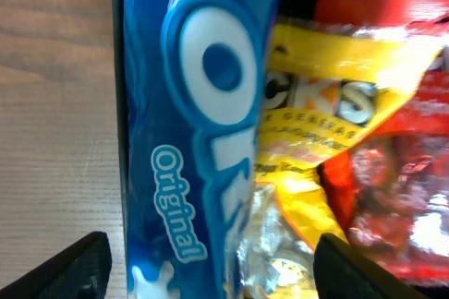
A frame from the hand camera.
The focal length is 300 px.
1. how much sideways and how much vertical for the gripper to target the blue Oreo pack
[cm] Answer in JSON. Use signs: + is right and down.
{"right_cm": -0.2, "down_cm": -6.7}
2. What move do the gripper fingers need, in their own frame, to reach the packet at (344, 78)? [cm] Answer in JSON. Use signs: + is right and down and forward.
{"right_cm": 5.4, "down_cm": -4.3, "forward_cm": 4.8}
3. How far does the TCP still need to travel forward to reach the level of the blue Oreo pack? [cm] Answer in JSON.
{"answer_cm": 1.6}
